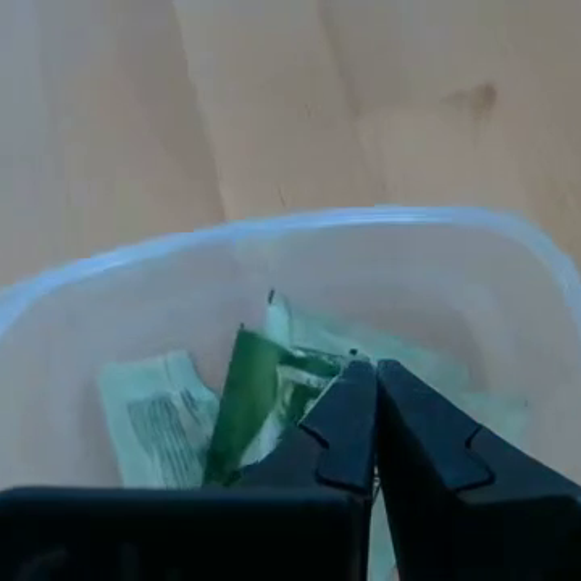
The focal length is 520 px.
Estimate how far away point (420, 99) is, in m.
0.172
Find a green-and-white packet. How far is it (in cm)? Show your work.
Location: (158, 404)
Edges: (111, 433), (217, 412)
Span in pixels = sqrt((217 - 111)^2 + (433 - 412)^2) = 108 px
Real span ≈ 3.0 cm
Distance = focal length * real span / span in pixels = 520 * 3.0 / 108 = 14.4 cm
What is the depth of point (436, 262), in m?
0.163
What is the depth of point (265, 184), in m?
0.169
